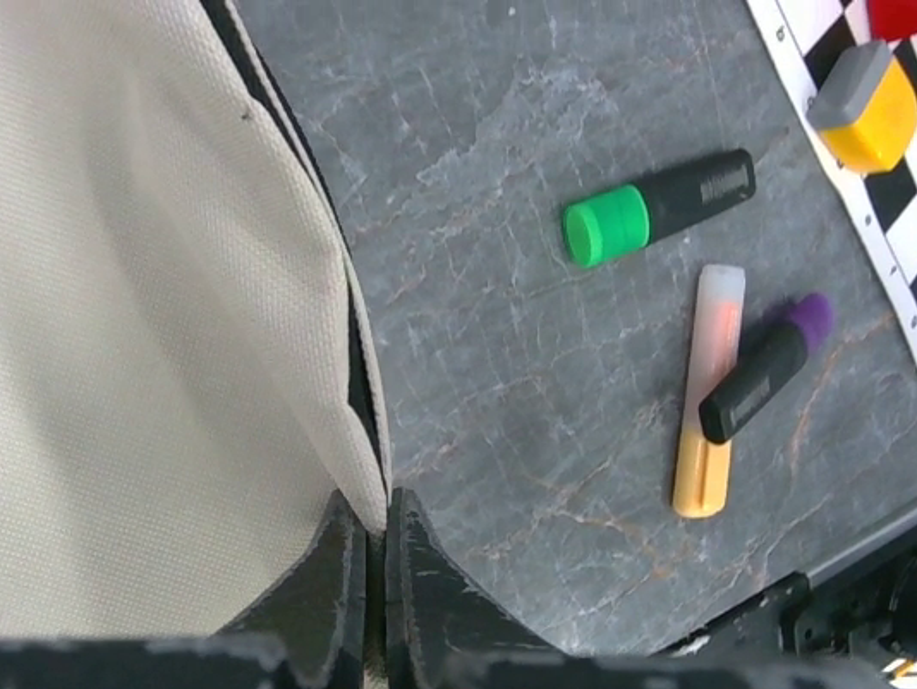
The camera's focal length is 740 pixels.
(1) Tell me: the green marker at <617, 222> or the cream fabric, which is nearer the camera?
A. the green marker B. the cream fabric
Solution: B
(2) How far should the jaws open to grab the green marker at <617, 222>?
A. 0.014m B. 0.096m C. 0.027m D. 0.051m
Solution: C
